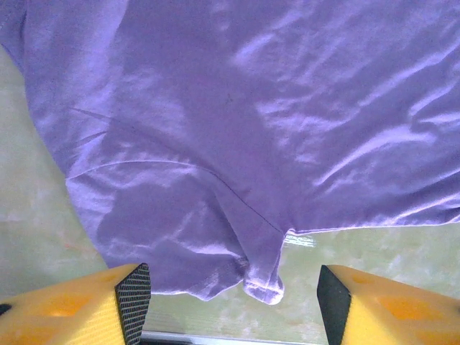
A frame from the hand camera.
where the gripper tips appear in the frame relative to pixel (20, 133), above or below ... below
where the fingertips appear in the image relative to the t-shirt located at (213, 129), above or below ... below
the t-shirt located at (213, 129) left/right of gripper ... left
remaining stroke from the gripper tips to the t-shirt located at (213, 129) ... 0.14m
